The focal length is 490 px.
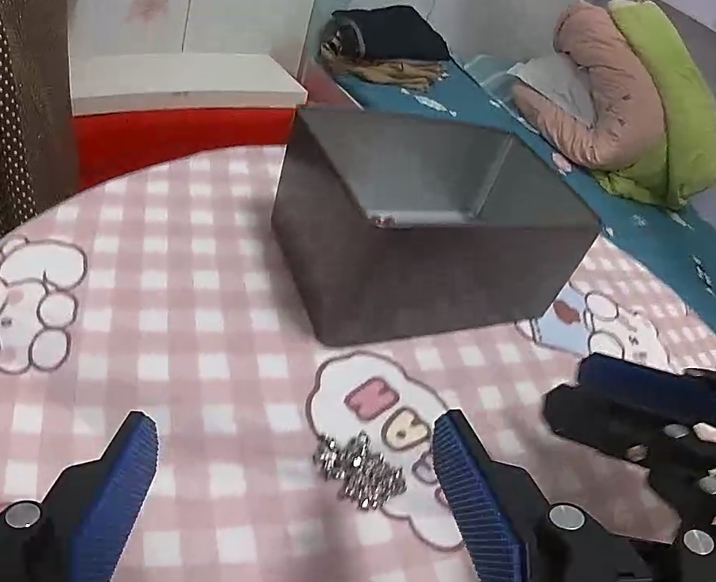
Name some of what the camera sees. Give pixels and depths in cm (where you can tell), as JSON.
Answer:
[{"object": "grey metal box", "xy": [424, 230], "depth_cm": 17.9}, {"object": "silver chain", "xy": [361, 469]}, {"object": "round pink checked table", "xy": [154, 318], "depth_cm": 19.7}, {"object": "red bench", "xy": [178, 119], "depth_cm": 105.2}]

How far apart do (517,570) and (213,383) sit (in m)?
0.142

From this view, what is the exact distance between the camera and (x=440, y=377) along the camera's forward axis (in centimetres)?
22.2

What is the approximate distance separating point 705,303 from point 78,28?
180.2 centimetres

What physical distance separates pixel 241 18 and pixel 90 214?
1315 mm

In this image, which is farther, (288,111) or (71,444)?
(288,111)

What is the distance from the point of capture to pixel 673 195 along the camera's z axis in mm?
1283

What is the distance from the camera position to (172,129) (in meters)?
1.062

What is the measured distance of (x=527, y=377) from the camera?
239 mm

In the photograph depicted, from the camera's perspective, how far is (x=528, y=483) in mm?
90

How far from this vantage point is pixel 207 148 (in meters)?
1.144

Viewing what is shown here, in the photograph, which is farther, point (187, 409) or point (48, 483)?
point (187, 409)

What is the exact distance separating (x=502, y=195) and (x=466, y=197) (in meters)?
0.025

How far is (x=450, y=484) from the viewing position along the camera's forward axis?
0.353ft

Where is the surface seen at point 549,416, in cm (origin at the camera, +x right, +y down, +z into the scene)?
(6.6, 4.2, 15.5)

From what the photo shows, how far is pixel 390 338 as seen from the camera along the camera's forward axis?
0.226 metres

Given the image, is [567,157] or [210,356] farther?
[567,157]

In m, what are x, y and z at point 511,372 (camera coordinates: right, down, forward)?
(0.078, 0.040, 0.238)
